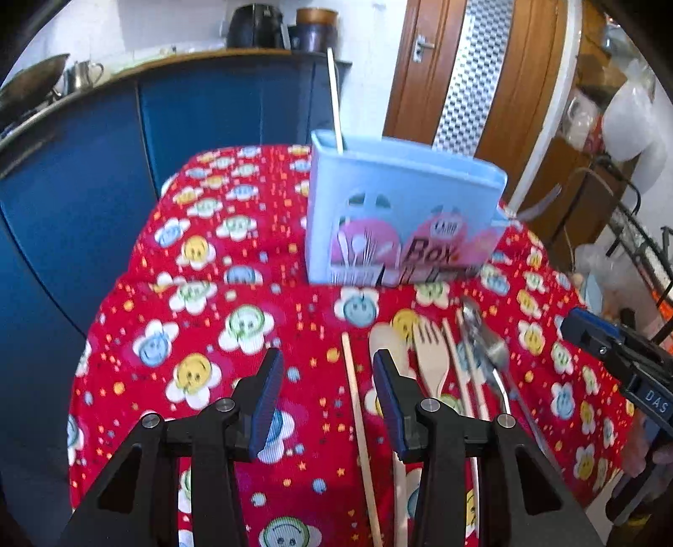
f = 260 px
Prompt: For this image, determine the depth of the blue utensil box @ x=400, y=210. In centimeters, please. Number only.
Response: 17.0

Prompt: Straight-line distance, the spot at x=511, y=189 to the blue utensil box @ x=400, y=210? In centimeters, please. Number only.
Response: 155.8

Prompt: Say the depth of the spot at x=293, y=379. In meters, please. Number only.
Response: 0.159

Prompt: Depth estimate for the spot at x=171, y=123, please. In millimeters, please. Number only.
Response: 463

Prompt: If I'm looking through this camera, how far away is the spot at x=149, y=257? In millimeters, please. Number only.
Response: 216

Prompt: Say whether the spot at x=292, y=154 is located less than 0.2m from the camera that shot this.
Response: no

